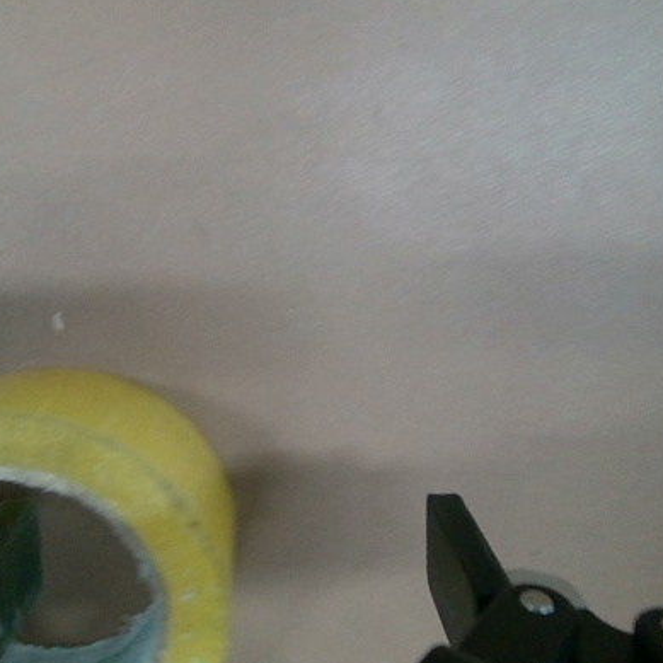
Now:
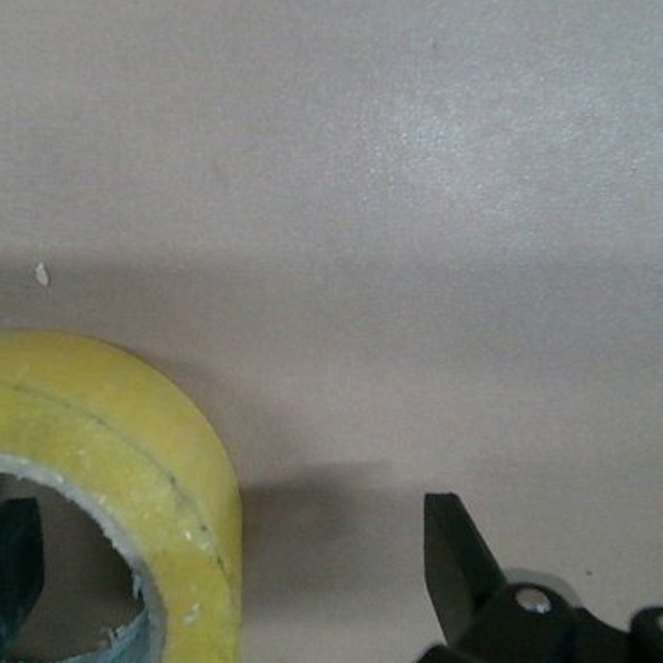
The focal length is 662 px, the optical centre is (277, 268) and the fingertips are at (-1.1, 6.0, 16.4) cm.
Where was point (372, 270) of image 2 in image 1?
[341, 296]
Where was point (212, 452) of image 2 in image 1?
[204, 461]
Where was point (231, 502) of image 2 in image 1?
[220, 500]
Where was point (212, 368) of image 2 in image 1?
[205, 390]
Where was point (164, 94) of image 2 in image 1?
[152, 168]
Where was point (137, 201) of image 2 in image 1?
[134, 257]
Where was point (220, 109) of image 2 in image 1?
[199, 177]
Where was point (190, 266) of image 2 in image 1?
[181, 307]
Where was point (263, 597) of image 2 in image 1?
[257, 570]
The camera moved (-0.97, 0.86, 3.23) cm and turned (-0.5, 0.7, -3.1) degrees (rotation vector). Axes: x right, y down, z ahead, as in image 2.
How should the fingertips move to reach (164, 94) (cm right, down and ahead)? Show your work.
In image 1: (152, 168)
Lens distortion: small
Corrected for the turn = (152, 168) rotated by (0.5, -0.7, 3.1) degrees = (149, 155)
Parallax in y = 155 - 94 = 61 px
Pixels from centre = 155 - 268 = -113 px
Depth = (focal length * move down - pixels from centre * move ahead) / parallax = (662 * 0.86 - (-113) * 3.23) / 61 = (569.32 - (-364.99)) / 61 = 934.31 / 61 = 15.3 cm
Right of the camera = (x - centre x) * depth / focal length = (164 - 277) * 15.3 / 662 = -2.6 cm
Down from the camera = (y - centre y) * depth / focal length = (94 - 268) * 15.3 / 662 = -4.0 cm
Offset = (right, down, depth) - fingertips = (-2.6, -4.0, 15.3) - (-1.1, 6.0, 16.4) = (-1.5, -10.0, -1.1) cm
Between the fingers? no
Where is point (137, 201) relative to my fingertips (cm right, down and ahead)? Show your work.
In image 1: (134, 257)
Lens distortion: small
Corrected for the turn = (134, 257) rotated by (0.5, -0.7, 3.1) degrees = (126, 243)
Parallax in y = 243 - 201 = 42 px
Pixels from centre = 243 - 268 = -25 px
Depth = (focal length * move down - pixels from centre * move ahead) / parallax = (662 * 0.86 - (-25) * 3.23) / 42 = (569.32 - (-80.75)) / 42 = 650.07 / 42 = 15.5 cm
Right of the camera = (x - centre x) * depth / focal length = (137 - 277) * 15.5 / 662 = -3.3 cm
Down from the camera = (y - centre y) * depth / focal length = (201 - 268) * 15.5 / 662 = -1.6 cm
Offset = (right, down, depth) - fingertips = (-3.3, -1.6, 15.5) - (-1.1, 6.0, 16.4) = (-2.2, -7.6, -0.9) cm
Between the fingers? no
